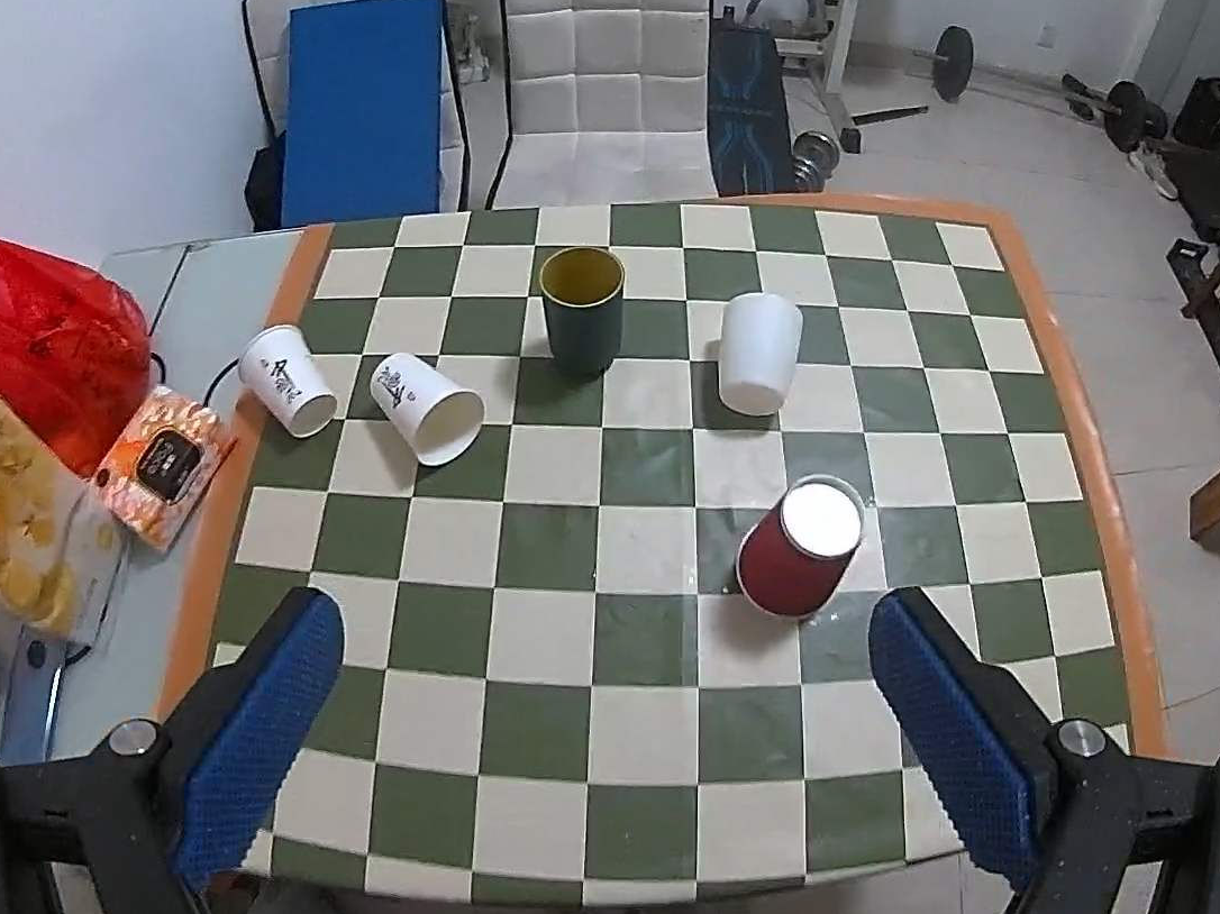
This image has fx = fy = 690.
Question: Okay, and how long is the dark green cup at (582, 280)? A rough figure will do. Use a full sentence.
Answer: The maximum extent of the dark green cup at (582, 280) is roughly 117mm.

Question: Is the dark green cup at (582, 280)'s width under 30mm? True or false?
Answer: false

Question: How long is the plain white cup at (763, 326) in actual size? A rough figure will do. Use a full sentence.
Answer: The span of the plain white cup at (763, 326) along its longest direction is 109mm.

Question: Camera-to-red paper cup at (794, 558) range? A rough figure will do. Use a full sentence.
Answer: The red paper cup at (794, 558) lies at roughly 449mm from the camera.

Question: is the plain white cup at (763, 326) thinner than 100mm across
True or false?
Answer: true

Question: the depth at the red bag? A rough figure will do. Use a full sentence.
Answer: The range from the camera to the red bag is 514mm.

